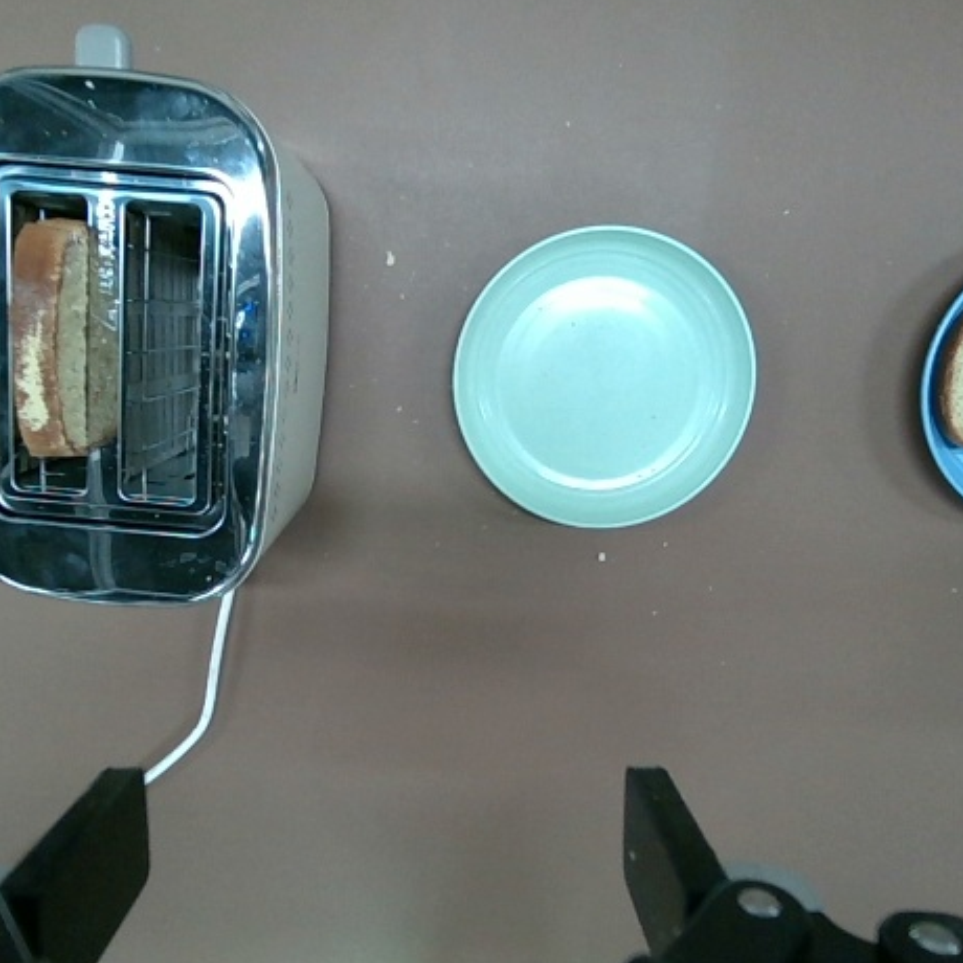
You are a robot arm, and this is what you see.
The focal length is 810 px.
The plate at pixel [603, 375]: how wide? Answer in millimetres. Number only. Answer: 198
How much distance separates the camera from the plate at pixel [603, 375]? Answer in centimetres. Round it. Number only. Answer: 55
